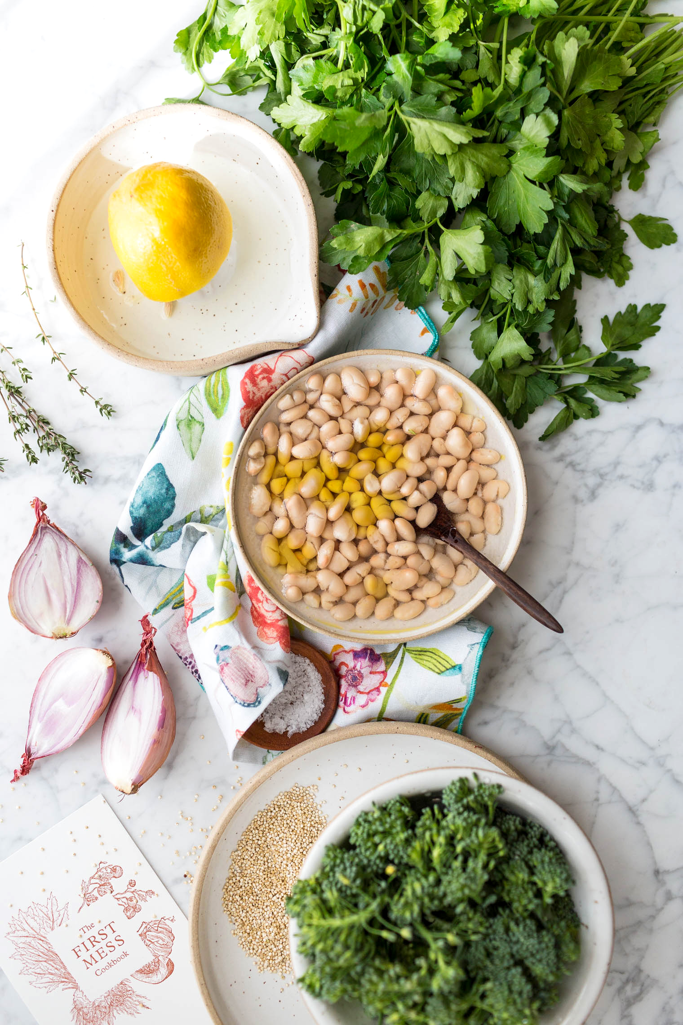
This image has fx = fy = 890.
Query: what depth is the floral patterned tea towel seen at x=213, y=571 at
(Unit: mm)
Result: Estimated at 496 millimetres.
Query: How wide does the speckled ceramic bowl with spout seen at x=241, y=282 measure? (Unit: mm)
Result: Close to 148 millimetres.
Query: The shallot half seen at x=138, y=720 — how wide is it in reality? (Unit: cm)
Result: 3.7 centimetres, roughly.
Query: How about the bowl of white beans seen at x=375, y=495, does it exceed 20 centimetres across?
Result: No
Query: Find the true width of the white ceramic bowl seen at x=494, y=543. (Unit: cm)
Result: Probably around 15.7 centimetres.
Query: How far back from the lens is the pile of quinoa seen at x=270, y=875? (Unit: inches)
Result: It's about 18.7 inches away.
